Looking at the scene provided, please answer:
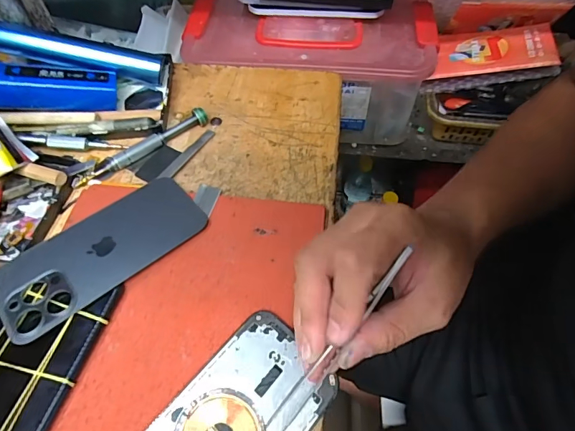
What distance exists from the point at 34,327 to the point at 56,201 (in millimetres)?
106

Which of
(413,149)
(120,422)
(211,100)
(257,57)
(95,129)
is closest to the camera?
(120,422)

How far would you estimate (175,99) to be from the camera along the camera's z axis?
402mm

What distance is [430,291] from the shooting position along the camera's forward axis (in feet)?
0.792

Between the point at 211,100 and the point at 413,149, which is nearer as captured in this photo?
the point at 211,100

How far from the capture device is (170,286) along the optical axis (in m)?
0.303

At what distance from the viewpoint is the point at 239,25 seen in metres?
0.520

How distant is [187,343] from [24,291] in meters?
0.117

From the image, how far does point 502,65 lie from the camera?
49.7cm

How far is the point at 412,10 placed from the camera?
1.689 ft

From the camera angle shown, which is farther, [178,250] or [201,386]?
[178,250]

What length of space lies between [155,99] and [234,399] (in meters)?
0.291

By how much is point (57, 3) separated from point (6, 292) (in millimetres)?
574

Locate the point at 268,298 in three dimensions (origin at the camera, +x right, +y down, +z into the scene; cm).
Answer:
(-1.3, 5.6, 29.7)

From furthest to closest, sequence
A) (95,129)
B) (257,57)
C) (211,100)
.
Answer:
(257,57) → (211,100) → (95,129)

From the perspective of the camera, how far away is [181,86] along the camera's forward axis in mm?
411

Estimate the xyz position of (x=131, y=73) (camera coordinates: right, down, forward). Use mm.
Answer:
(-153, -141, 392)

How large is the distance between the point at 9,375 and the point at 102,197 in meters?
0.138

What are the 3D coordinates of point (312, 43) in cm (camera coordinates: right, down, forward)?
(3.1, -21.5, 49.1)

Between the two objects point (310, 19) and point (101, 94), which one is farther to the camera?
point (310, 19)

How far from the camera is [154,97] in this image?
1.343 feet

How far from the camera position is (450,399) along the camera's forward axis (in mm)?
417

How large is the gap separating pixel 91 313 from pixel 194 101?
21.8 cm
